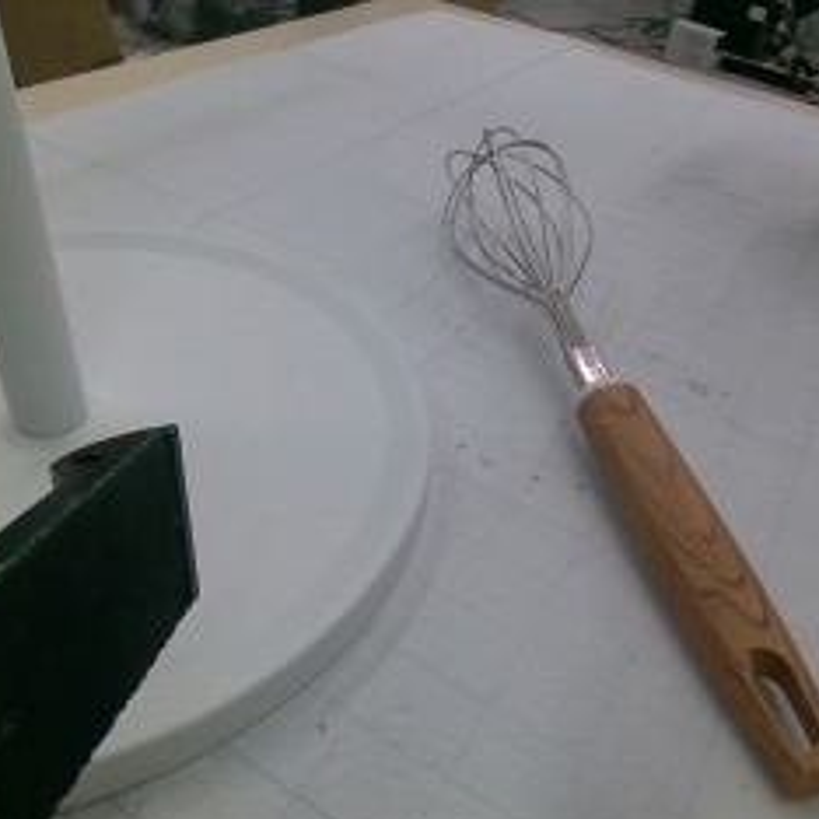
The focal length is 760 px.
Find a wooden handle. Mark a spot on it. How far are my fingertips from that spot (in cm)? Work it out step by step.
Where the fingertips would meet: at (534, 470), depth ~ 11.4 cm
Wooden handle: at (701, 575), depth ~ 18.8 cm
Forward = object depth - fingertip depth = 18.8 - 11.4 = 7.4 cm
Right of the fingertips ~ 4.8 cm
Down from the fingertips ~ 3.1 cm
Straight-line distance = sqrt(forward**2 + right**2 + down**2) = sqrt(7.4**2 + 4.8**2 + 3.1**2) = 9.3 cm
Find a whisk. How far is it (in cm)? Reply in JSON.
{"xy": [516, 225], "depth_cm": 35.6}
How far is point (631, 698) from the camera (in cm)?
17.9
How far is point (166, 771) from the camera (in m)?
0.151
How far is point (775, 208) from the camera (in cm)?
41.4
